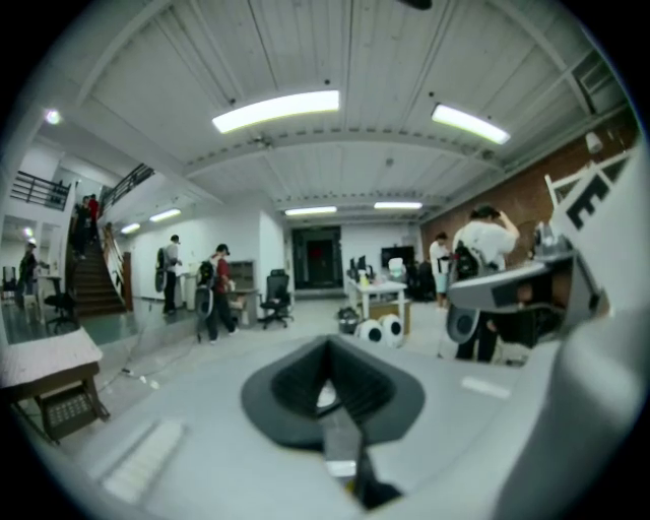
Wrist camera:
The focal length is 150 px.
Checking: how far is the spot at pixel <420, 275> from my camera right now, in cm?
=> 351.1cm
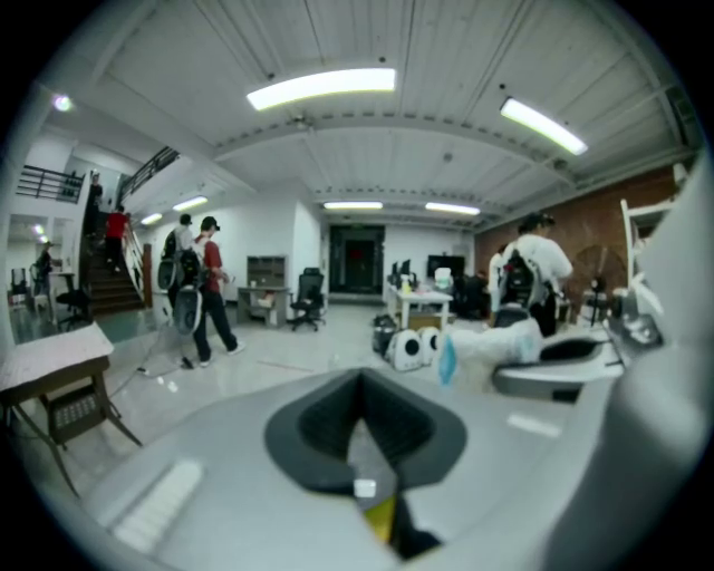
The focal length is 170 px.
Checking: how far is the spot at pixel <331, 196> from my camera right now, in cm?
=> 343.6cm
